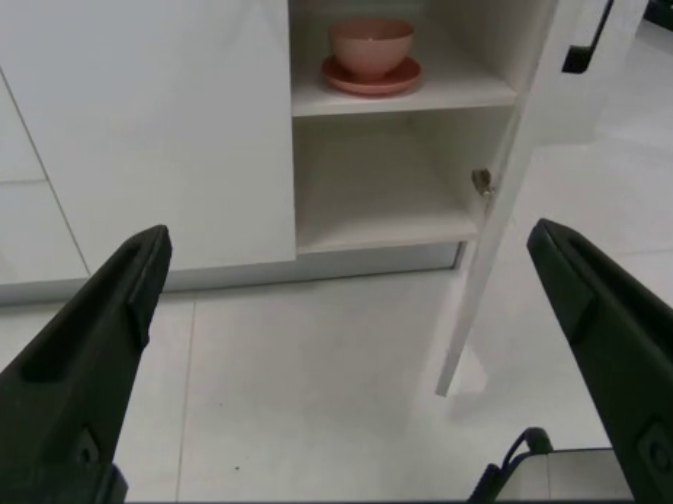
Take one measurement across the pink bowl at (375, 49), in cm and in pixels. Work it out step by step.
Physical size ≈ 12.4 cm
Opposite edges: (332, 49), (409, 49)
Size in the image = 409 - 332 = 77 px
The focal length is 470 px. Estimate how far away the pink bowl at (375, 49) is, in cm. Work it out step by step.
Depth = focal length * physical size / size in the image = 470 * 12.4 / 77 = 75.7 cm
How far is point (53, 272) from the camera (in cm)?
85.7
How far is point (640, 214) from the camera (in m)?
1.19
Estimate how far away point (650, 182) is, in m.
1.29
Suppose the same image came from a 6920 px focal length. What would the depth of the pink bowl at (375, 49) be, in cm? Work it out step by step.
Depth = focal length * physical size / size in the image = 6920 * 12.4 / 77 = 1114.4 cm
